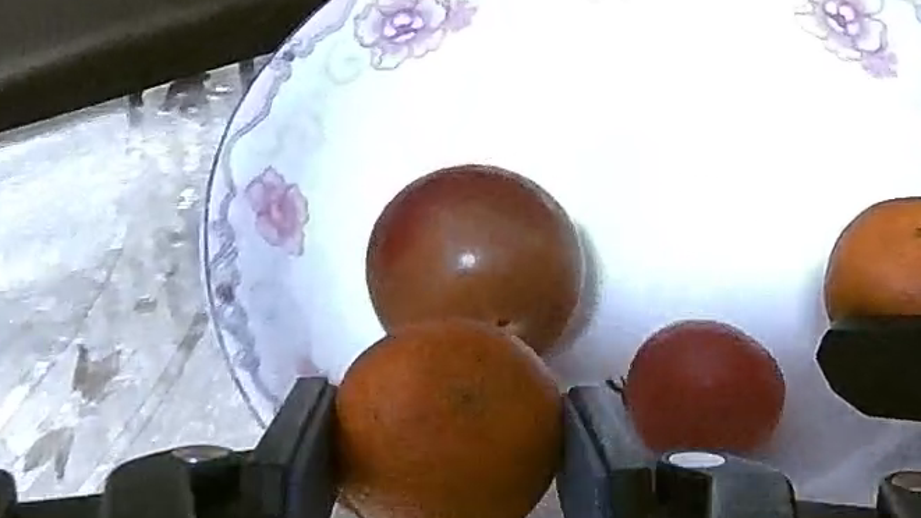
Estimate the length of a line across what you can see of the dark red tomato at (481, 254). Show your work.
Actual size ≈ 4.0 cm
Edge pixels: (370, 237), (582, 270)
Size in the image = √((582 − 370)² + (270 − 237)²) = 215 px
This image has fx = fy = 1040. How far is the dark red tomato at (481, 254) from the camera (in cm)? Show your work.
Distance from the camera = focal length × actual size ÷ size in the image = 1040 × 4.0 ÷ 215 = 19.3 cm
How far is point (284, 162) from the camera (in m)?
0.230
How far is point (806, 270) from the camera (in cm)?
22.0
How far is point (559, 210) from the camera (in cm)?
19.7
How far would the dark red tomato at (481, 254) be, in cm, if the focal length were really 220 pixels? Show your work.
Distance from the camera = focal length × actual size ÷ size in the image = 220 × 4.0 ÷ 215 = 4.1 cm
